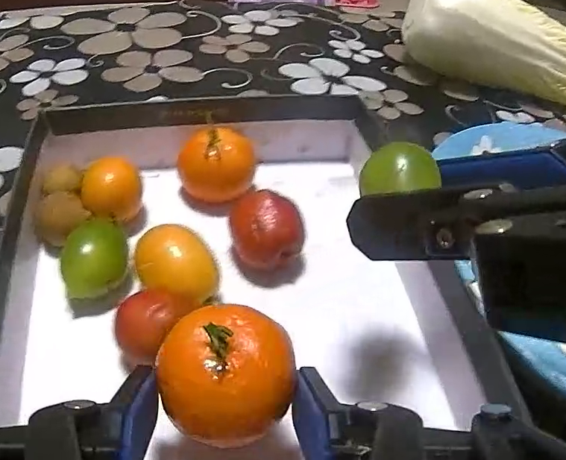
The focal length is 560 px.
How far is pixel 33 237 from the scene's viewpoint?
0.775ft

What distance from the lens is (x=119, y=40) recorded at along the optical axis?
0.428 m

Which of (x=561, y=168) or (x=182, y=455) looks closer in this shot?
(x=561, y=168)

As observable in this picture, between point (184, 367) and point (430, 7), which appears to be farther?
point (430, 7)

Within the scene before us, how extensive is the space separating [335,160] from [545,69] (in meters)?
0.221

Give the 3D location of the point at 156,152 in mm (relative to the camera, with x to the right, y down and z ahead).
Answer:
(-67, -42, 291)

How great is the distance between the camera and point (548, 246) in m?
0.080

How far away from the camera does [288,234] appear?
237 mm

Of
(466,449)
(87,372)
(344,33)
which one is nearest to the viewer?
(466,449)

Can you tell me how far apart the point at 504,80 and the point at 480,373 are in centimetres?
30.8

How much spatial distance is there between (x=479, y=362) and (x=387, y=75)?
291 millimetres

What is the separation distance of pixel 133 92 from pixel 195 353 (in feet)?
0.896

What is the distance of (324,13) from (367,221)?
1.358 ft

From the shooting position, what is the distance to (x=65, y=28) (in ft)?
1.448

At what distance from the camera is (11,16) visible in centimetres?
45.7

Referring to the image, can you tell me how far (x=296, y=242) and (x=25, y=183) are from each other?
126mm

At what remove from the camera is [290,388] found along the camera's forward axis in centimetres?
14.0

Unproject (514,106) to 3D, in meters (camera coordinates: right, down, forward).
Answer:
(0.192, -0.102, 0.423)

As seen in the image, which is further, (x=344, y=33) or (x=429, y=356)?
(x=344, y=33)

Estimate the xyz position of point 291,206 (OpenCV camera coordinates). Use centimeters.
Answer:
(0.4, -1.0, 24.5)

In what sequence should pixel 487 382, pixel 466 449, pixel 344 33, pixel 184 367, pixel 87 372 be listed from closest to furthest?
1. pixel 466 449
2. pixel 184 367
3. pixel 487 382
4. pixel 87 372
5. pixel 344 33

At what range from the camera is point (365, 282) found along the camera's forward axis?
0.836ft

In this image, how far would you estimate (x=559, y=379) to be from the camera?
185 mm
